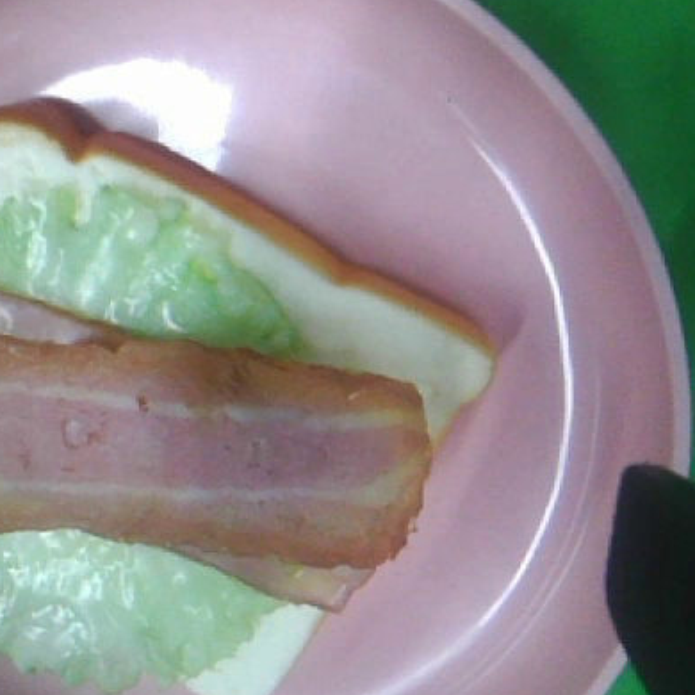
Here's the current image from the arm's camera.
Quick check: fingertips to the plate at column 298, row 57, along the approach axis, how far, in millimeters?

97

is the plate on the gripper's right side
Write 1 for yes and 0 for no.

1

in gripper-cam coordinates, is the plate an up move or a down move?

up

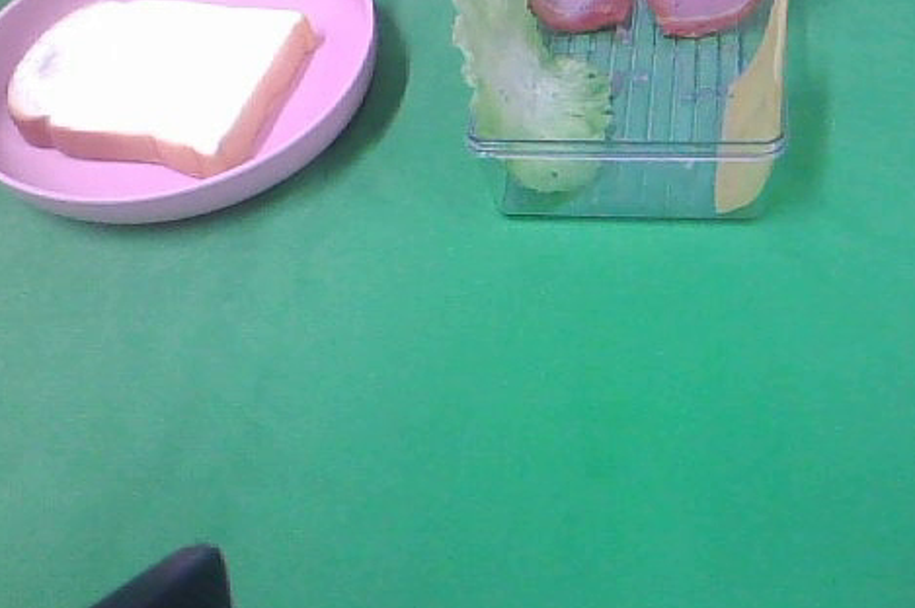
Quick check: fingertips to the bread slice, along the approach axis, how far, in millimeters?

383

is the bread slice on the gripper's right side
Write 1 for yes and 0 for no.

0

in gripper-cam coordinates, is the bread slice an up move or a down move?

up

